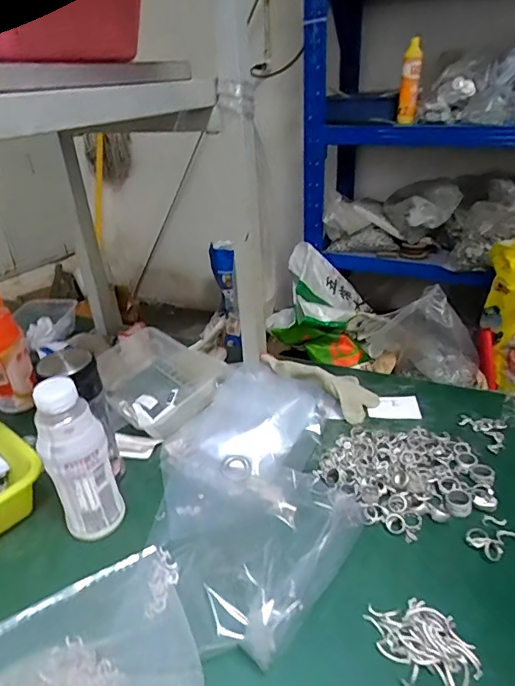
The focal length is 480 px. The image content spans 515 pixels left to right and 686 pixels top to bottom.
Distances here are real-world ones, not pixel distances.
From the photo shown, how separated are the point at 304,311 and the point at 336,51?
1.046 m

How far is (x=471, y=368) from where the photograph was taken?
151.9 cm

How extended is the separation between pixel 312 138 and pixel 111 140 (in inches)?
46.83

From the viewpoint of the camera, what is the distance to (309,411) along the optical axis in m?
0.690

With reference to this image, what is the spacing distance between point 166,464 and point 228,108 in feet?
1.543

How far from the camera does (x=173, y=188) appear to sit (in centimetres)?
248.2

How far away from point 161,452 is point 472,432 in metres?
0.432

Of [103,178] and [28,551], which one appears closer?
[28,551]

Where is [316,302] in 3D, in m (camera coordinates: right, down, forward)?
(0.209, -0.142, 1.683)

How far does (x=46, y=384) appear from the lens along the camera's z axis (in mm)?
486

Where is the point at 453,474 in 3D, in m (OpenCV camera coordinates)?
(0.241, 0.161, 0.586)

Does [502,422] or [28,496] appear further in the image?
[502,422]

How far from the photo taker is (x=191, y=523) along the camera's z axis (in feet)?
1.823

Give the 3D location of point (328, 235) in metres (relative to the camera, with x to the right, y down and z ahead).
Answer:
(0.279, -0.419, 1.857)

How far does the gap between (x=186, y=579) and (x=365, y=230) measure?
164.0 centimetres

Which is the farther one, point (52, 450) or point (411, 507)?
point (411, 507)

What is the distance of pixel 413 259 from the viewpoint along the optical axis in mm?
1756

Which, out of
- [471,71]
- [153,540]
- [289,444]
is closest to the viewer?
[153,540]

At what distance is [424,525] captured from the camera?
531mm

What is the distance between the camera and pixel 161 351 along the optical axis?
2.809ft

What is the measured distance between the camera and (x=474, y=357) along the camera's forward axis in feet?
5.048

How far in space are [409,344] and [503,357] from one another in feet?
1.020

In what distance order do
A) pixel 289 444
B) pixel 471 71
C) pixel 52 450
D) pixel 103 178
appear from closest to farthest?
pixel 52 450
pixel 289 444
pixel 471 71
pixel 103 178
